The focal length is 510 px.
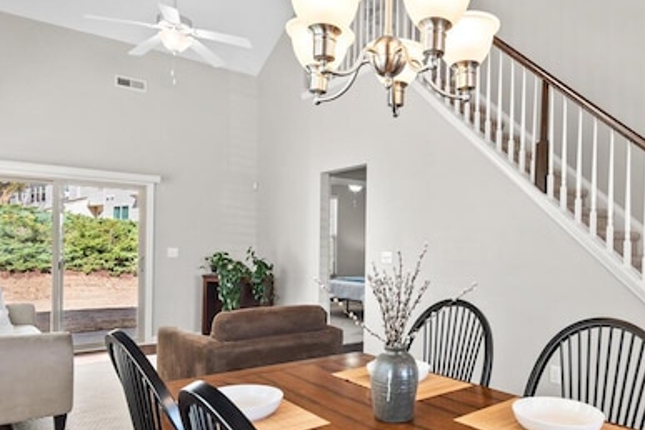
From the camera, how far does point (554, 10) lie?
460 centimetres

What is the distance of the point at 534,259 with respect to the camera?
339cm

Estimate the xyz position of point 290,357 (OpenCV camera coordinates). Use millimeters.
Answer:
(-189, 916, 3273)

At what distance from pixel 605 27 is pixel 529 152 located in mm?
1235

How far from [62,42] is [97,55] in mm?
347

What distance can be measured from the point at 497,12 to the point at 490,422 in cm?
478

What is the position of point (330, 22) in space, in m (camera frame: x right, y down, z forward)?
(0.04, -0.69, 1.92)

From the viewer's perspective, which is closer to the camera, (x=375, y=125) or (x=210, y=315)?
(x=375, y=125)

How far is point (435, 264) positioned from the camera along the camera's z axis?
4.24 metres

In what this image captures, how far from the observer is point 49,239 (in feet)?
20.6

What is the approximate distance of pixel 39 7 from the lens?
608cm

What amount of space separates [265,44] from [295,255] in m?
2.85

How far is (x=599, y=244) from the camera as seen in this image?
9.80ft

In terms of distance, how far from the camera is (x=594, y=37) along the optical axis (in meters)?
4.26

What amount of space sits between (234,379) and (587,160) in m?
3.55

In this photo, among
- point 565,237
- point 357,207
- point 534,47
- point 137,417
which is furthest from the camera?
point 357,207

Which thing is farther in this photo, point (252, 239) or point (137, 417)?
point (252, 239)

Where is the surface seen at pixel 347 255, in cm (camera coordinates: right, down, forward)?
(48, 74, 911)

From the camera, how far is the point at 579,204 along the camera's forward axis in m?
3.13

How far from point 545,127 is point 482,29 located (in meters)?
1.63

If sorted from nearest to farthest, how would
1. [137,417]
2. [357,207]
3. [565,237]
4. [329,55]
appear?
[137,417] < [329,55] < [565,237] < [357,207]

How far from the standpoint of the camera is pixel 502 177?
3.67 m

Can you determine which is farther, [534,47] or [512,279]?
[534,47]
